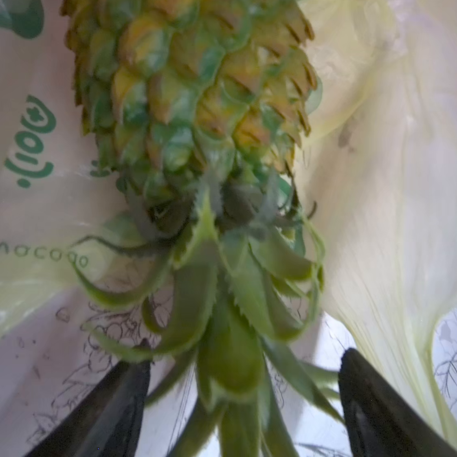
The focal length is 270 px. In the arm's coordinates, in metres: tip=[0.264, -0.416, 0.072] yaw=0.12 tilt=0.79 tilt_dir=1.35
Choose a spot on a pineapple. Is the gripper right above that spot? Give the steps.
Pineapple: pixel (190, 95)
Where the gripper would land: (212, 335)
Offset right in the image ≈ -0.027 m
Offset up in the image ≈ 0.078 m
Image right, in the arm's axes = (cos(yaw), sin(yaw)) = (cos(0.12), sin(0.12)) = (0.993, 0.120)
Image up, in the arm's axes = (-sin(yaw), cos(yaw)) = (-0.120, 0.993)
Move = offset right · image right + offset up · image up = -0.027 · (0.993, 0.120) + 0.078 · (-0.120, 0.993) = (-0.036, 0.074) m
Goal = tip + move = (0.264, -0.416) + (-0.036, 0.074) = (0.228, -0.342) m
Distance to move = √((-0.036)² + 0.074²) = 0.082 m
Lined up (within 0.02 m)? 0.082 ≥ 0.02, so no
